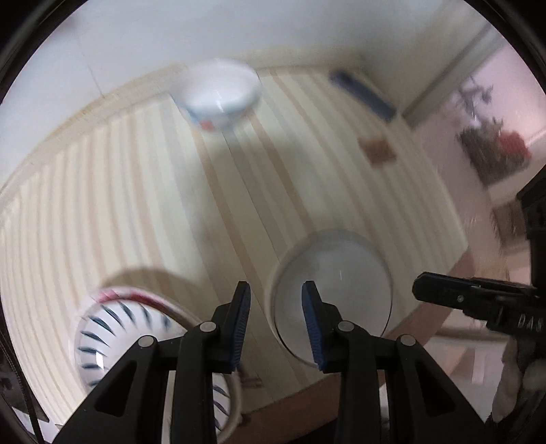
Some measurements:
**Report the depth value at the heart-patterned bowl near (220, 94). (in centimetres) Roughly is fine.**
It's 23 cm away.

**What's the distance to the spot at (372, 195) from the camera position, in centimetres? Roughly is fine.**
That's 28 cm.

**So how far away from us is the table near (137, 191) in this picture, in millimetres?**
Somewhere near 219 mm.

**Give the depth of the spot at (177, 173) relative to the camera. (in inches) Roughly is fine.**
Estimated at 9 in.

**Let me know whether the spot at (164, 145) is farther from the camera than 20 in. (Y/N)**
N

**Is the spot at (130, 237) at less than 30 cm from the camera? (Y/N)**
Y

